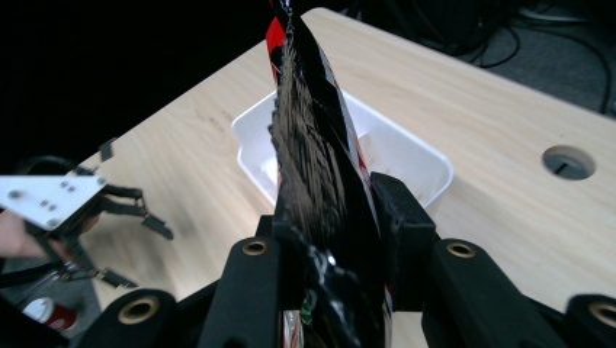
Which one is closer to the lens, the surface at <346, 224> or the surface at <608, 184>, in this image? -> The surface at <346, 224>
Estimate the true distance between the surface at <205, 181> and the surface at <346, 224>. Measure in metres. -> ~0.421 metres
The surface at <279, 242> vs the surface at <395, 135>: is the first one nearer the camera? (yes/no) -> Yes
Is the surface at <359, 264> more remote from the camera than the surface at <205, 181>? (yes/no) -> No
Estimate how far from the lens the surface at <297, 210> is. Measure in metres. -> ~0.075 metres
